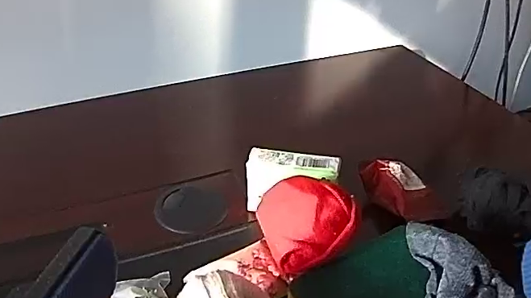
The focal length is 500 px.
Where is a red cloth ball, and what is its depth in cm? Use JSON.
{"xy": [305, 217], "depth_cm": 30.4}
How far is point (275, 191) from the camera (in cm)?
32.1
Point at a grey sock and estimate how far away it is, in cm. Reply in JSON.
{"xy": [466, 296], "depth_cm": 25.8}
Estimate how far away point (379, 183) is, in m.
0.410
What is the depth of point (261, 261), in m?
0.320
